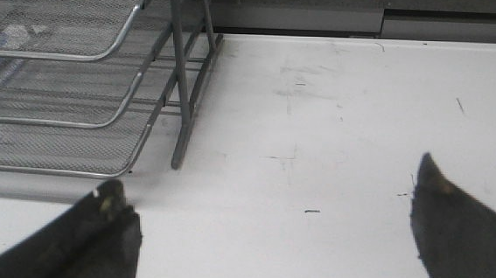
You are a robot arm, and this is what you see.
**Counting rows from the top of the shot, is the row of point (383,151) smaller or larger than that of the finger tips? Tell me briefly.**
The row number is smaller for point (383,151).

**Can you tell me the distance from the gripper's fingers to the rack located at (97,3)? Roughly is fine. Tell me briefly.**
Distance from the claw tips to the rack located at (97,3) is estimated at 0.39 m.

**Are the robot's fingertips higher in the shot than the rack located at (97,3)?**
No.

